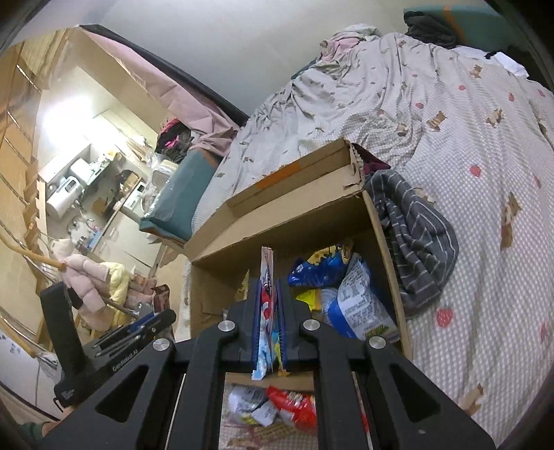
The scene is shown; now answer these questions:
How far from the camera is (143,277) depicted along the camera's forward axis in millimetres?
2089

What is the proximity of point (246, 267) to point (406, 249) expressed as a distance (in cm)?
25.0

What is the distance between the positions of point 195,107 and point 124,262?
2061 mm

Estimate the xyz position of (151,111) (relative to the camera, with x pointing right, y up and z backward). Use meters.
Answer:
(-0.960, 0.975, -1.357)

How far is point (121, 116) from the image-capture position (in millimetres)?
2529

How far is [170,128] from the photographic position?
98.5cm

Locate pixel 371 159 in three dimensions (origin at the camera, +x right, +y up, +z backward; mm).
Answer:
(186, 129, -339)

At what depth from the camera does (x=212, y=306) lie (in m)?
0.332

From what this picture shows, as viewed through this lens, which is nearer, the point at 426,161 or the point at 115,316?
the point at 426,161

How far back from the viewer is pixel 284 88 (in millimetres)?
1128

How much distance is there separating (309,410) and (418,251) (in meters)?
0.210

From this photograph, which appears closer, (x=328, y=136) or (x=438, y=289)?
(x=438, y=289)

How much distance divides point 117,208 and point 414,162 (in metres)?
2.995

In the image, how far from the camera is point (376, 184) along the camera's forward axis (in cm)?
27.8

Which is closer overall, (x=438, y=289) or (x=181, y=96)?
(x=438, y=289)

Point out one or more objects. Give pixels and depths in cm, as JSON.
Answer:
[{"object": "red bag", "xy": [294, 404], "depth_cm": 15.0}]

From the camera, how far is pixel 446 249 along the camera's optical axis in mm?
191

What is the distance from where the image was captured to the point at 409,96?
383 millimetres
